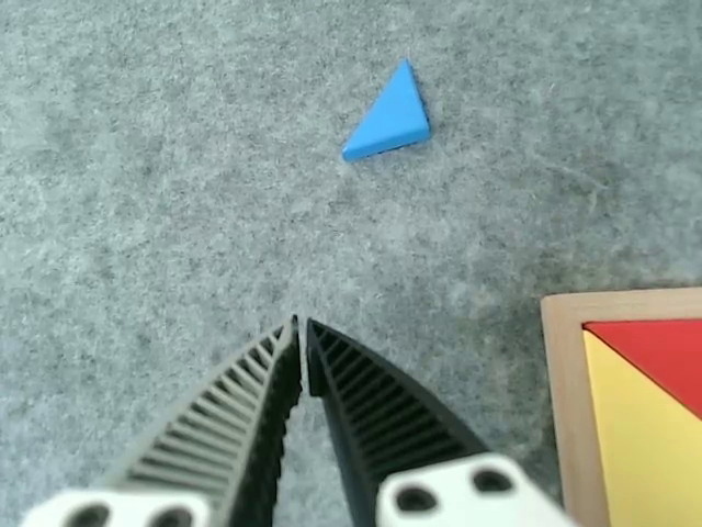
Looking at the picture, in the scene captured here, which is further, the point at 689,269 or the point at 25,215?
the point at 25,215

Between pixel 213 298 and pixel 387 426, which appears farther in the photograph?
pixel 213 298

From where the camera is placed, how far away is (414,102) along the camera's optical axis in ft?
0.599

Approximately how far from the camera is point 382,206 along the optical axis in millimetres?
179

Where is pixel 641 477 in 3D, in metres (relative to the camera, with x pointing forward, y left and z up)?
(0.139, -0.082, -0.059)

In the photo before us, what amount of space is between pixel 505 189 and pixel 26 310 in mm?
189

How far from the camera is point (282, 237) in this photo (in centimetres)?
18.4

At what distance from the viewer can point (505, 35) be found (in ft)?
0.601

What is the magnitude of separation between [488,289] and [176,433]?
0.363ft

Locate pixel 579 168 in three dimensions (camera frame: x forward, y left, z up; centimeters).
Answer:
(16.8, -7.8, 3.3)

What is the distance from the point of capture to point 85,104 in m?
0.218

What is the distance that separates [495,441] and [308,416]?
0.060 metres

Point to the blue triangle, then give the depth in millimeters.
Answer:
[389, 115], 183 millimeters

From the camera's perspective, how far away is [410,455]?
0.085m

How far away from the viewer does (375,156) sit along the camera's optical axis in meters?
0.185

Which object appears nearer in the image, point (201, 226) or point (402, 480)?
point (402, 480)

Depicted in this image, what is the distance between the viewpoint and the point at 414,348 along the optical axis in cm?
16.5

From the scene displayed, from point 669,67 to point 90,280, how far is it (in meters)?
0.226
